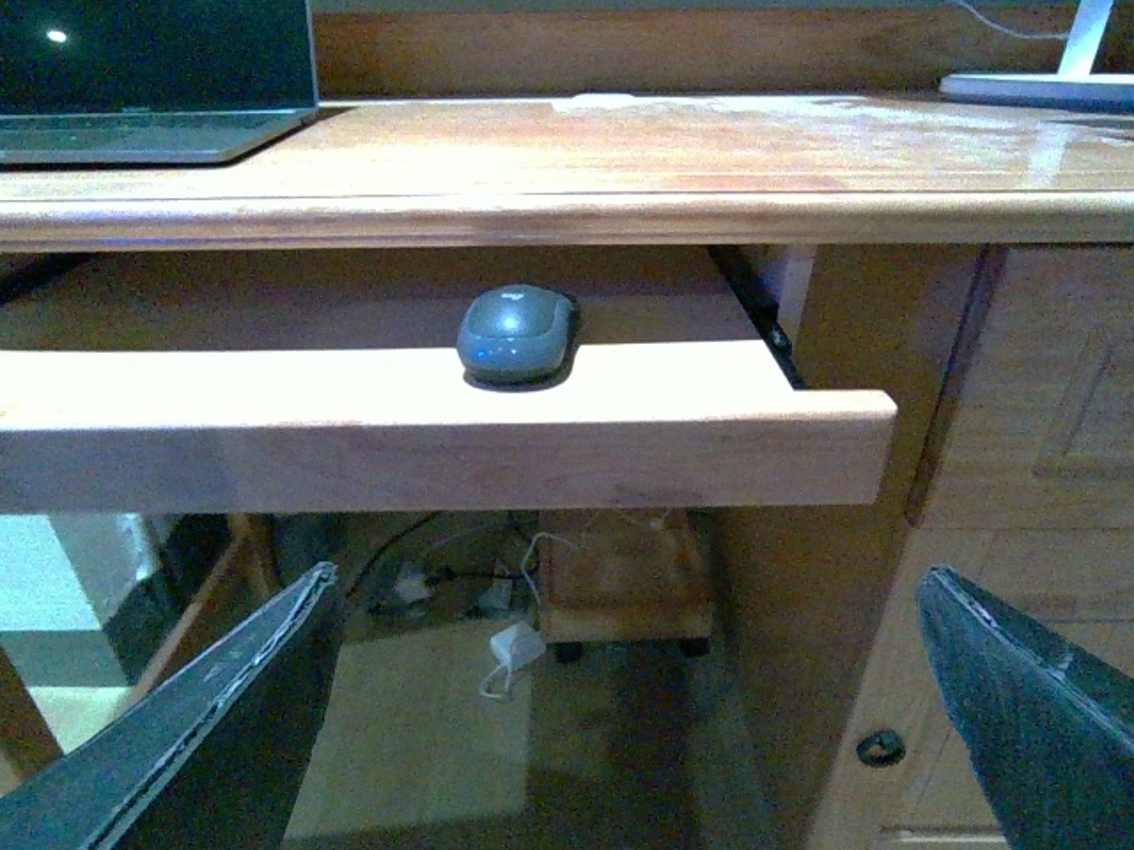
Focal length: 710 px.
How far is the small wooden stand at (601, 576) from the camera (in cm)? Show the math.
True size ≈ 26.3 cm
Edge pixels: (535, 576), (711, 576)
Size in the image = 711 - 535 = 176 px
Depth = focal length * true size / size in the image = 710 * 26.3 / 176 = 106.1 cm
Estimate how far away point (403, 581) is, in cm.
118.6
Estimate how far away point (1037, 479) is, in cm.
43.8
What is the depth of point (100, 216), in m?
0.34
